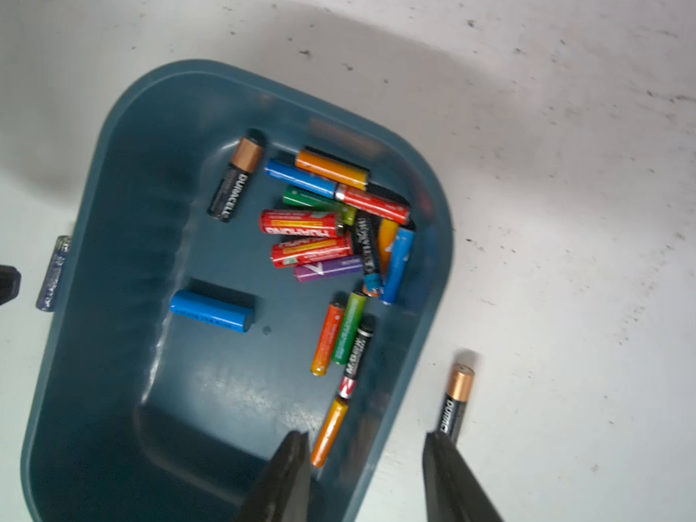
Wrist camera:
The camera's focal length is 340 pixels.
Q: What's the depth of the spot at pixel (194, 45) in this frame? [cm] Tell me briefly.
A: 20.3 centimeters.
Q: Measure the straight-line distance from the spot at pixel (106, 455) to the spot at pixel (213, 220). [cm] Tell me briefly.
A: roughly 14.6 centimeters
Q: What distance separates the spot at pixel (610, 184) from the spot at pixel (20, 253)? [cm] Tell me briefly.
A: approx 36.9 centimeters
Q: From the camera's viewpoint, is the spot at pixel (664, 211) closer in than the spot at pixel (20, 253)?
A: yes
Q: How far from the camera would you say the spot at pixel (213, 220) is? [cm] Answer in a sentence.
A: Its depth is about 21.2 centimeters.
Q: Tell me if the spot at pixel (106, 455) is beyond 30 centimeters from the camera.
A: no
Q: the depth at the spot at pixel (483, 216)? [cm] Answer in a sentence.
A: That's 19.5 centimeters.
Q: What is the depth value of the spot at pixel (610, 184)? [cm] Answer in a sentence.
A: The depth is 18.5 centimeters.
